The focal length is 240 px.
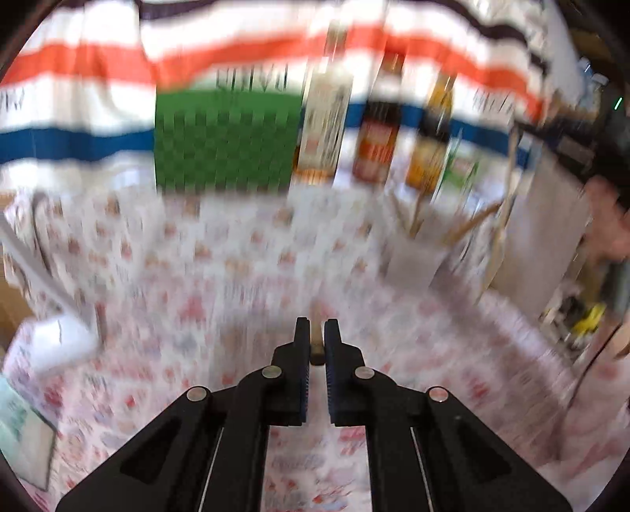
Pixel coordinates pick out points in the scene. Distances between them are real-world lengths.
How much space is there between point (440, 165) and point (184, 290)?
1.530ft

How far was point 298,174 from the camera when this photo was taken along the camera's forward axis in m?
0.34

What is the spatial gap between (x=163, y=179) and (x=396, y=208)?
34.9 centimetres

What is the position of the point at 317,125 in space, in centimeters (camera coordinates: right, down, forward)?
(0.6, -19.3, 30.1)

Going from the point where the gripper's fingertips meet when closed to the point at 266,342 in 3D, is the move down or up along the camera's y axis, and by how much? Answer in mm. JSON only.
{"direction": "down", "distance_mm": 58}

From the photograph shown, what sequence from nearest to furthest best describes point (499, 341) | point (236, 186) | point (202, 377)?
point (202, 377) → point (236, 186) → point (499, 341)

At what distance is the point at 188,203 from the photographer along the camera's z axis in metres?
0.29

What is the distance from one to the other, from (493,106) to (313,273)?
0.50 m

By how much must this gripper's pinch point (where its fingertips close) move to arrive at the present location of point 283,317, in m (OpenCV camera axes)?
(-0.039, 0.036, 0.180)

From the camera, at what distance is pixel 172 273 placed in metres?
0.34

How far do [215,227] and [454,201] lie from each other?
17.33 inches

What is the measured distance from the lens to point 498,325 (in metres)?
0.34

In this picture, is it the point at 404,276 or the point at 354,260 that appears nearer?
the point at 404,276

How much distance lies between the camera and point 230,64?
0.26 m

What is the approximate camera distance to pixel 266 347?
26.2 cm

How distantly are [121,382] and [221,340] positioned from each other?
0.441 feet

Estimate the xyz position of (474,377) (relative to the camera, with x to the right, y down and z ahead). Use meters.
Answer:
(0.216, 0.154, 0.245)

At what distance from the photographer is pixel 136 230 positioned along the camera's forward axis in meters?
0.28

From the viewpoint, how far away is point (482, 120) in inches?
13.74

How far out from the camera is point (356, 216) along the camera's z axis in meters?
0.37

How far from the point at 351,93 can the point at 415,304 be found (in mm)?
357

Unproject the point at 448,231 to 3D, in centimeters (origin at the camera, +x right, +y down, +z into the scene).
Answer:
(27.0, -6.3, 42.8)

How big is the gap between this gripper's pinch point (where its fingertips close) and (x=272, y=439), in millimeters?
133

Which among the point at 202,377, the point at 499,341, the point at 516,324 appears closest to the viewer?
the point at 202,377

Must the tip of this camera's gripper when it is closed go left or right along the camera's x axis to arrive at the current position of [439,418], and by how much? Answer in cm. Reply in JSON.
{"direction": "right", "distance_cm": 3.4}

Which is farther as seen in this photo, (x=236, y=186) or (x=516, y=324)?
(x=516, y=324)

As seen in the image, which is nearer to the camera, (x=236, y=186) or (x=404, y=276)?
(x=236, y=186)
